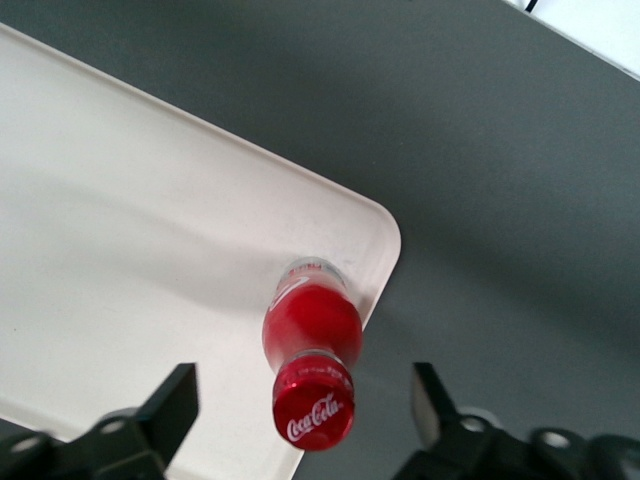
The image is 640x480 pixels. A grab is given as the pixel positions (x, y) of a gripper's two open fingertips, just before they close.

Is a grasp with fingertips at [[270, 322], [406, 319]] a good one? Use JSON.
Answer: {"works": false, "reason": "slips"}

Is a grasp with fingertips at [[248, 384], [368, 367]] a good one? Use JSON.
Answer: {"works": true}

